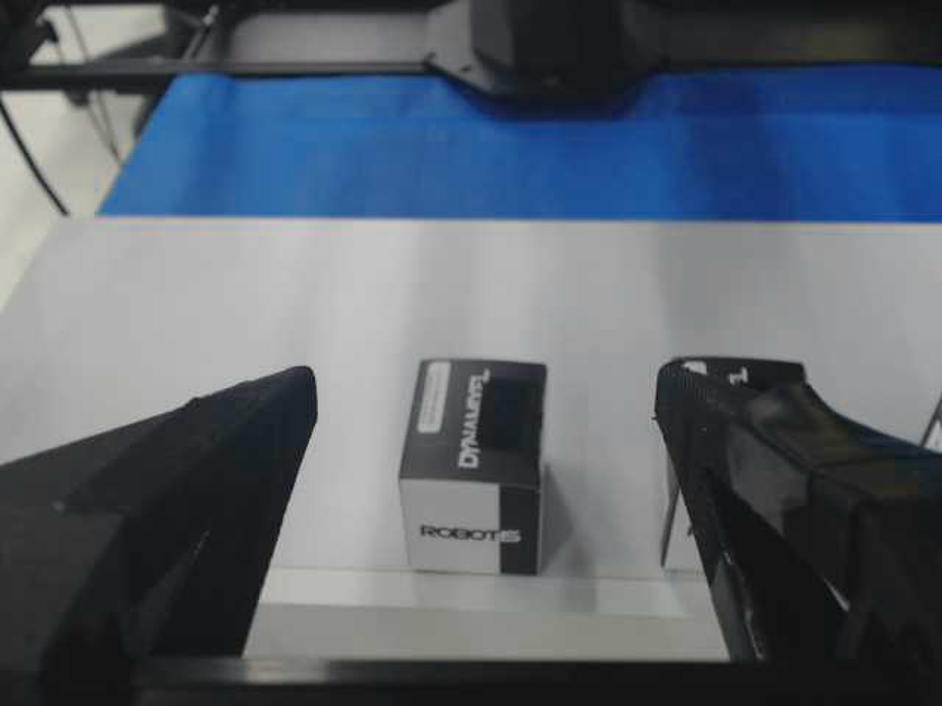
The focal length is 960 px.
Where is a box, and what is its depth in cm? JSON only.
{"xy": [473, 471], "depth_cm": 31.7}
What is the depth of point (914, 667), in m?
0.08
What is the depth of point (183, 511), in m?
0.11
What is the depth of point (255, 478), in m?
0.13
